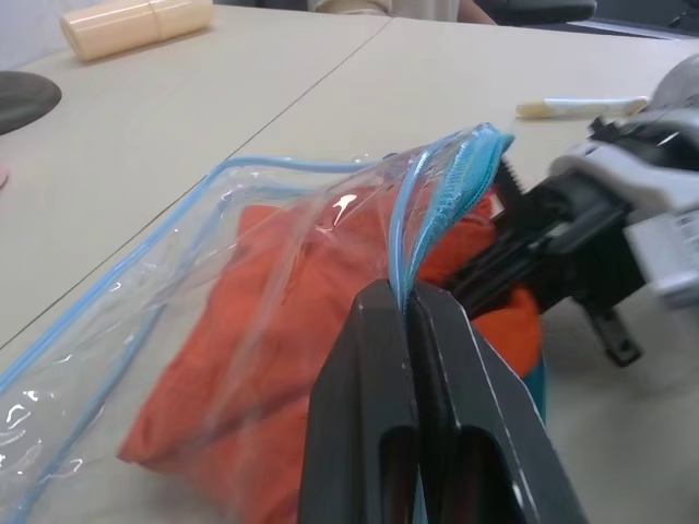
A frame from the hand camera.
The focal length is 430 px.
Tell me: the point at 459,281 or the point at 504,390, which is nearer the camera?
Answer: The point at 504,390
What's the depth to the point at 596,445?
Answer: 17.7 cm
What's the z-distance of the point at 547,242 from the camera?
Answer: 15.7 cm
